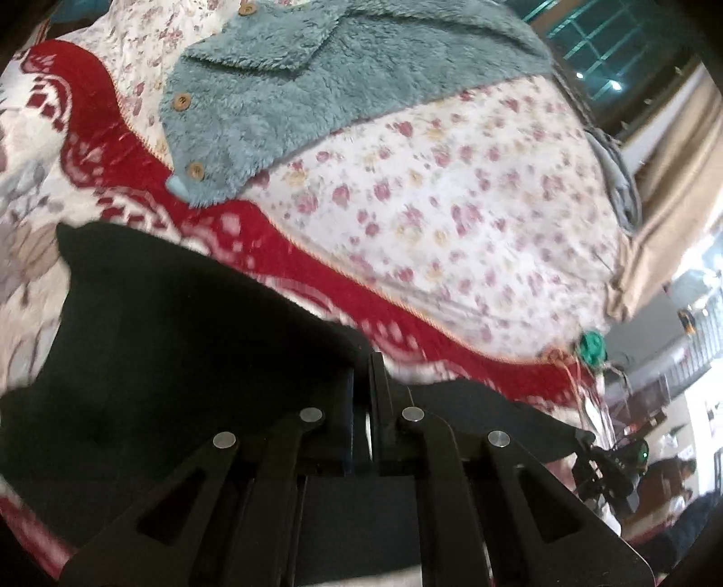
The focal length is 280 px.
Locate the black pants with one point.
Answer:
(171,342)

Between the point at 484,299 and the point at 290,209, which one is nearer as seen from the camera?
the point at 290,209

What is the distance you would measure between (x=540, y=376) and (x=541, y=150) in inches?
19.70

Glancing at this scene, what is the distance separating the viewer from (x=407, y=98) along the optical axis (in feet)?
1.10

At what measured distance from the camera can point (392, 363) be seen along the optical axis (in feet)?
1.12

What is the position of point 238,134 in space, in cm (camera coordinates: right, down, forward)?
(-15.4, -20.8, 29.2)

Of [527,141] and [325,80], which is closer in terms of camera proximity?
[325,80]

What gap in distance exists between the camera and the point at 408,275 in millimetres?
440

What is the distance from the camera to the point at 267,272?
31.2cm

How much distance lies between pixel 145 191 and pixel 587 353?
105.9 centimetres

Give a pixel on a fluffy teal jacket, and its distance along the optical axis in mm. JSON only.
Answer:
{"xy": [294, 90], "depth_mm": 293}

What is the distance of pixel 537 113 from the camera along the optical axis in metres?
0.36

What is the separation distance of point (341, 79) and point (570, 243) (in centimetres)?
58.3

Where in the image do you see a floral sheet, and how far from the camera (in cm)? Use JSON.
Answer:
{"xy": [452, 203], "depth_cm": 42.5}

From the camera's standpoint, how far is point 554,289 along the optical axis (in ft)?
1.85

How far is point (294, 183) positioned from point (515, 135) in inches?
15.58

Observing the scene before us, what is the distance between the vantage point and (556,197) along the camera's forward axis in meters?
0.45

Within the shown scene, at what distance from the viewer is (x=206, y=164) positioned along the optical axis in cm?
30.7

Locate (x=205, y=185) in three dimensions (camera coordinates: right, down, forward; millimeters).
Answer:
(-207, -150, 316)
